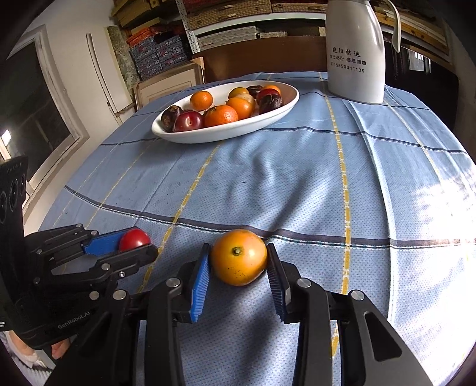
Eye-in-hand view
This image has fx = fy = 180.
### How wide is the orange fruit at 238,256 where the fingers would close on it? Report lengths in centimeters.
3.4 centimeters.

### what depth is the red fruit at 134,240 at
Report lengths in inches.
5.2 inches.

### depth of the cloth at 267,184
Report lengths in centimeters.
17.3 centimeters.

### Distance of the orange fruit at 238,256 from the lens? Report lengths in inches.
3.8 inches.

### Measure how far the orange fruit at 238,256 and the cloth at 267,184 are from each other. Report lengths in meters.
0.093 meters.

